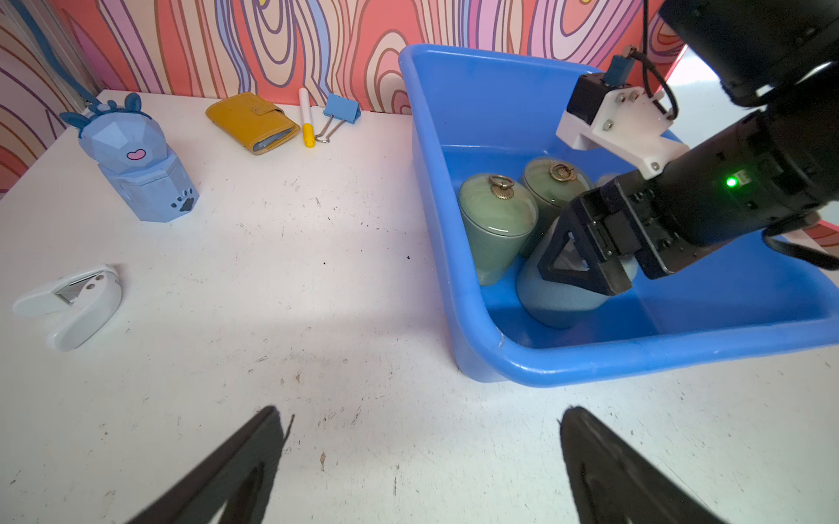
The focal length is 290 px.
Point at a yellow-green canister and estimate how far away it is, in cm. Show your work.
Pixel: (499, 212)
Edges: (489, 173), (512, 261)
Apparent size = sqrt((512 - 489)**2 + (261 - 173)**2) = 91 px
Actual size ~ 8.3 cm
Distance from the camera = focal length * actual size / apparent size = 290 * 8.3 / 91 = 26.5 cm
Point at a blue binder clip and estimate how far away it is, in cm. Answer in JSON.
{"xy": [342, 110], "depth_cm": 46.4}
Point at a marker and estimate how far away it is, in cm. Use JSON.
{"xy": [304, 91], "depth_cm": 47.5}
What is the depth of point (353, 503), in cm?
20.7
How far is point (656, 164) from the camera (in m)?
0.198
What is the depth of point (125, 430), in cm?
21.0
